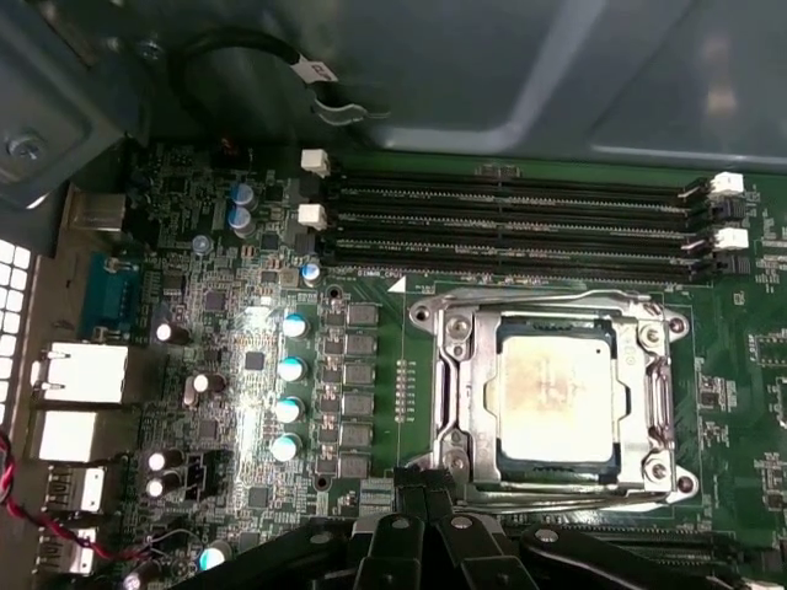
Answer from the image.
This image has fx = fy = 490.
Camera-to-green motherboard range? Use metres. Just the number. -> 0.171
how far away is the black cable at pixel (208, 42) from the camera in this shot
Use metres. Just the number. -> 0.129
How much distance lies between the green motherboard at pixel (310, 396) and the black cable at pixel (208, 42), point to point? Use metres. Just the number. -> 0.113
